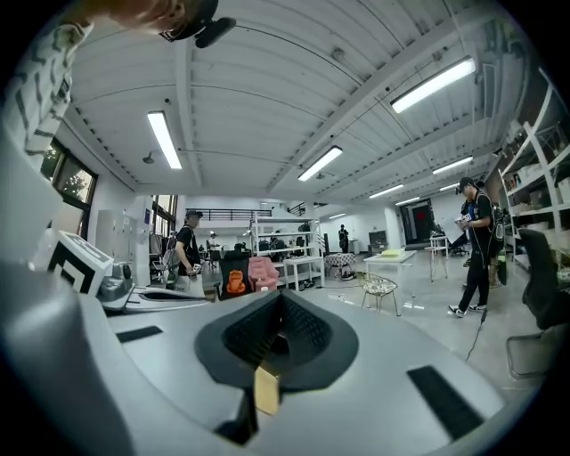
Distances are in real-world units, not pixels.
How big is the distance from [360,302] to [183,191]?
4.620 meters

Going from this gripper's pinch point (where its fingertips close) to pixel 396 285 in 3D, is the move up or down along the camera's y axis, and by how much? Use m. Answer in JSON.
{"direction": "down", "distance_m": 0.637}

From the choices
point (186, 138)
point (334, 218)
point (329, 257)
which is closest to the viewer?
point (186, 138)

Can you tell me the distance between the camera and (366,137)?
2011mm

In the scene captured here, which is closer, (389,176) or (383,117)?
(383,117)

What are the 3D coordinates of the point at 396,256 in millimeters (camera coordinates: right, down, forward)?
(1621, 449, 1589)

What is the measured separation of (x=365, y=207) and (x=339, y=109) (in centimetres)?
402.1

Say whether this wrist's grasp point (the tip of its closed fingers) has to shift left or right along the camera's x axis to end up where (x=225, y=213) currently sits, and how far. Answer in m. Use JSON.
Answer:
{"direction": "left", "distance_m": 2.854}

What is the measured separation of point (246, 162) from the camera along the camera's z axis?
2.655 m

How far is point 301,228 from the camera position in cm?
402.1

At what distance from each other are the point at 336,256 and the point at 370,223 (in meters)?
2.086

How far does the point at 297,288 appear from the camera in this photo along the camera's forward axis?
2.751 m

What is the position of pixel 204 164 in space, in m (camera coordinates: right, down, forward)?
(-1.679, -1.298, 2.466)

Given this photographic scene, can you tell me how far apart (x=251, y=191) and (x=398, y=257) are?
3.711 m

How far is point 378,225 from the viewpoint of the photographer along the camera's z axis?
14.085ft

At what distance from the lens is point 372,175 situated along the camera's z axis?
339.1 cm

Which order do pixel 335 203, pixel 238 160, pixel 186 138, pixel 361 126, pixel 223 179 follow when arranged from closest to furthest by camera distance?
pixel 186 138 → pixel 361 126 → pixel 238 160 → pixel 223 179 → pixel 335 203

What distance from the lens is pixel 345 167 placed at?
10.147 feet

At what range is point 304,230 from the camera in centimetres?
398.5

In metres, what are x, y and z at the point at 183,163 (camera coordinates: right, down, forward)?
(-2.111, -1.305, 2.290)

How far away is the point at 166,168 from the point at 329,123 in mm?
3333

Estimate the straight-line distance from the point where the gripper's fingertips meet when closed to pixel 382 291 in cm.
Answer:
176.4

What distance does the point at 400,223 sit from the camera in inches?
169.66

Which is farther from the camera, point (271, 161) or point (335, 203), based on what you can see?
point (335, 203)

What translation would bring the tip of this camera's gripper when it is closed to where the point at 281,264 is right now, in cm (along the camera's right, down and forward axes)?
(-4.7, 90.2, 310.6)

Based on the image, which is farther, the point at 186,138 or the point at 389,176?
the point at 389,176

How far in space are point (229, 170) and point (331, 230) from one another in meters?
4.648
